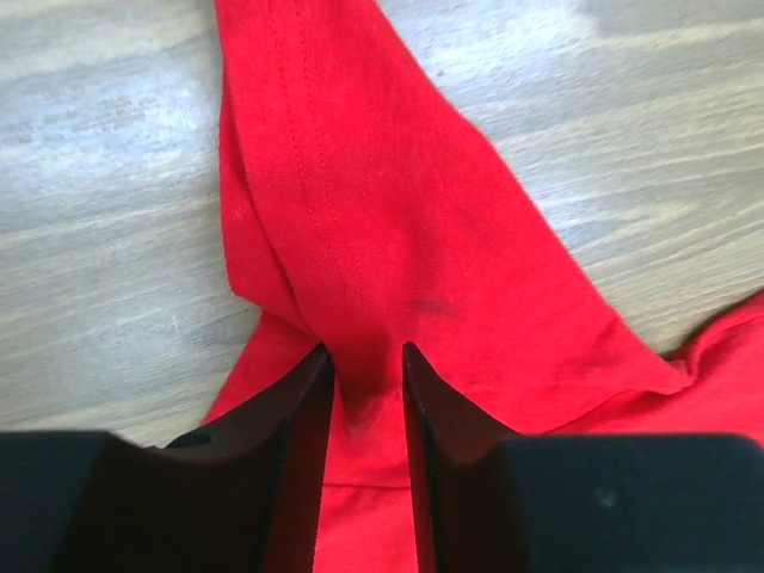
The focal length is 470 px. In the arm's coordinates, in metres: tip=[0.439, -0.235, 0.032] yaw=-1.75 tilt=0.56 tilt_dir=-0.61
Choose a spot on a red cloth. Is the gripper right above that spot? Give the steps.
Red cloth: at (382, 215)
Spot straight below the gripper: (362, 345)
Offset right in the picture ≈ 0.008 m
Offset up in the picture ≈ 0.042 m
Picture right, in the arm's axes = (cos(yaw), sin(yaw)) = (cos(-1.75), sin(-1.75)) = (-0.178, -0.984)
Picture up, in the arm's axes = (-sin(yaw), cos(yaw)) = (0.984, -0.178)
Move = offset right × picture right + offset up × picture up = 0.008 × (-0.178, -0.984) + 0.042 × (0.984, -0.178) = (0.040, -0.015) m
Goal = tip + move = (0.439, -0.235) + (0.040, -0.015) = (0.479, -0.250) m
Distance to move = √(0.040² + (-0.015)²) = 0.043 m
Lined up (within 0.02 m)? 0.043 ≥ 0.02, so no
